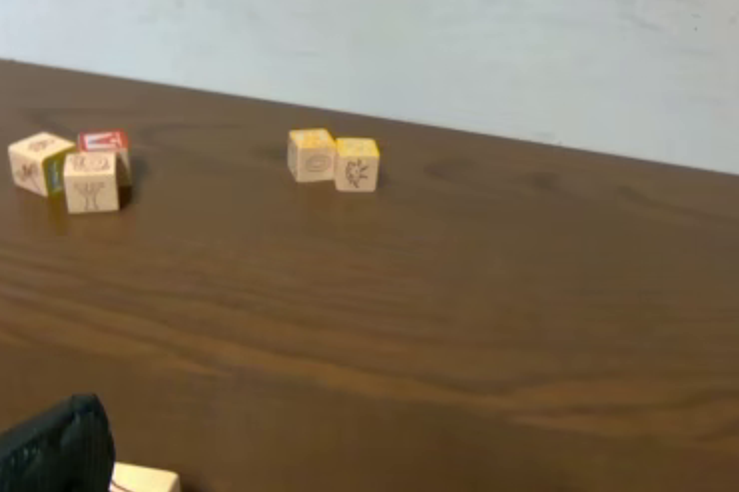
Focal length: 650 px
the pale block at (310, 151) lateral side vs the fingertips: left
side shift to align with the cream cube at (92, 195) (centimetres): left: 20.7
jaw tips to the cream cube at (92, 195) forward along the approach axis (centimetres): 30.0
